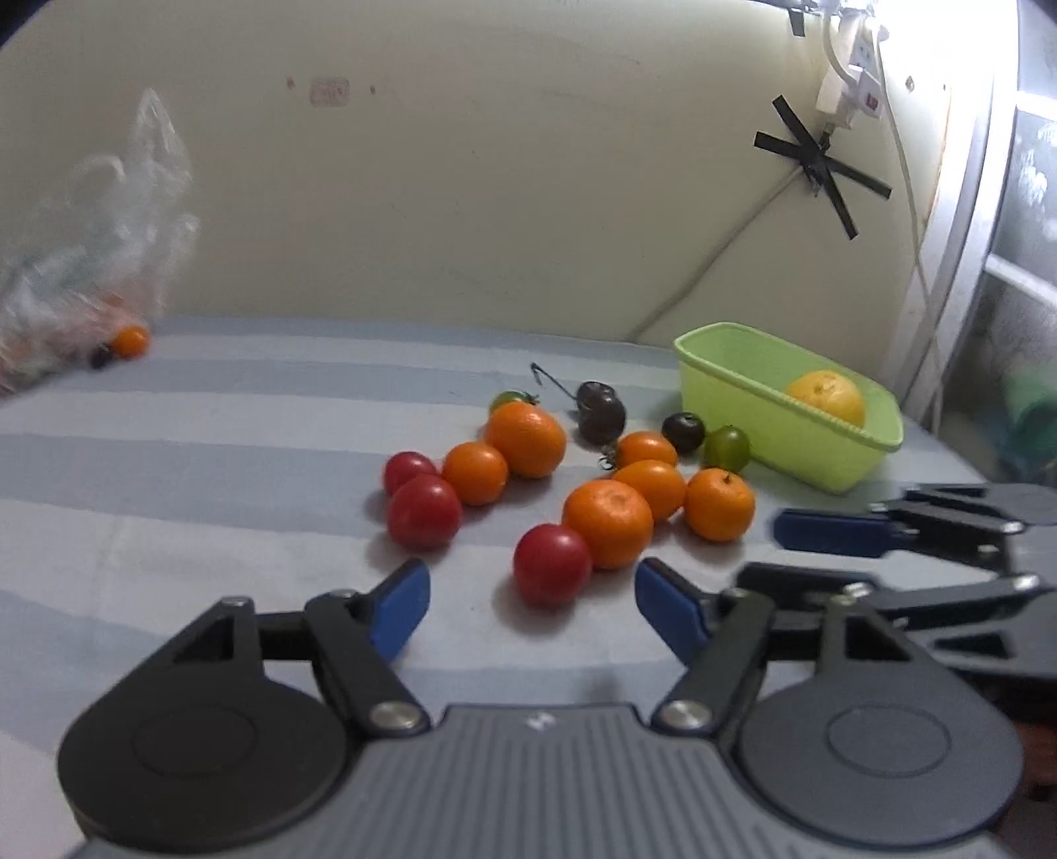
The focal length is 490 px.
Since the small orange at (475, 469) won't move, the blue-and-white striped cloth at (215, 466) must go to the right in the image to meet it.
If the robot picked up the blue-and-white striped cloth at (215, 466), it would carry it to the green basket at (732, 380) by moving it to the right in the frame.
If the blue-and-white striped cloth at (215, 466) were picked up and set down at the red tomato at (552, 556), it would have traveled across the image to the right.
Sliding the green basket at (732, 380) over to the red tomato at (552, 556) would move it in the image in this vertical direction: down.
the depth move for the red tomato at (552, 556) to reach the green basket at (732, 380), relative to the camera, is farther
